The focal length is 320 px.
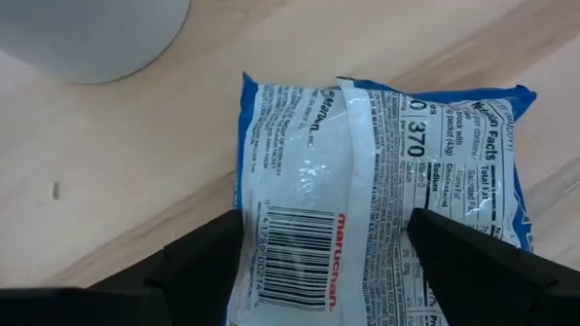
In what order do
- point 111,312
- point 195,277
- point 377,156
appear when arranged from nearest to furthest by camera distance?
point 111,312, point 195,277, point 377,156

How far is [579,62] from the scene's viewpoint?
0.123 m

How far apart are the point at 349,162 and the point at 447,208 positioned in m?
0.036

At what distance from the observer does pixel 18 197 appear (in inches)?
5.01

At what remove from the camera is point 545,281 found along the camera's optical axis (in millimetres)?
57

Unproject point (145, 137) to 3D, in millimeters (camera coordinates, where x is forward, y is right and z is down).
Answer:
(129, -58, -10)

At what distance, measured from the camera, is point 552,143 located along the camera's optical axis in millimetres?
122

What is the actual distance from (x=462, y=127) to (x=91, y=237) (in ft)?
0.477

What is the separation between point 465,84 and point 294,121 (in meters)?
0.075

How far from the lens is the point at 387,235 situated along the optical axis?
4.14 inches

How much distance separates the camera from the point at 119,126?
0.424 ft

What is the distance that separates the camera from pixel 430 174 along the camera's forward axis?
0.338ft

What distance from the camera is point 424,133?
0.338 ft

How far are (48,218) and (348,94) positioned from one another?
127 mm

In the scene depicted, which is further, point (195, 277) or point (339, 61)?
point (339, 61)

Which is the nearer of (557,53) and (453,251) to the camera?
(453,251)

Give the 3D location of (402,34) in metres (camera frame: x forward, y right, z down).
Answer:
(0.129, 0.046, -0.053)

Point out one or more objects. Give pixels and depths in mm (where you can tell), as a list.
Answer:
- white plant pot (92, 31)
- blue-and-white Maruchan packet (375, 167): 103 mm
